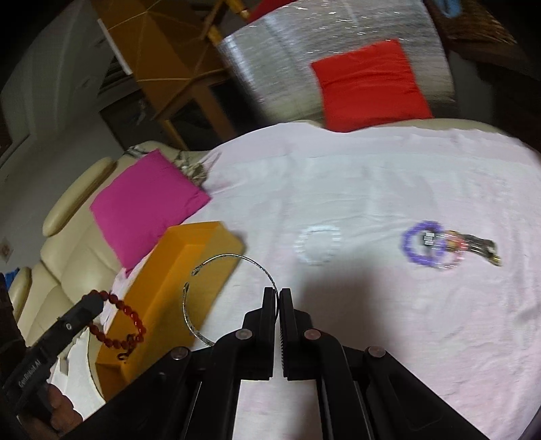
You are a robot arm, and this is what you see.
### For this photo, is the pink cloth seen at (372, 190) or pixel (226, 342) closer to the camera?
Pixel (226, 342), I think.

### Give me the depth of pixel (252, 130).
The depth is 101.5 centimeters.

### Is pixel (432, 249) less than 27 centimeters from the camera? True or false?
True

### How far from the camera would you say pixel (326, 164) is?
Maybe 42.3 centimeters.

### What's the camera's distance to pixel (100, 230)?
I'd estimate 60.9 centimeters.

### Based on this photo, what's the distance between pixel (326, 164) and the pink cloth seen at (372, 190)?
It comes to 16.0 centimeters.

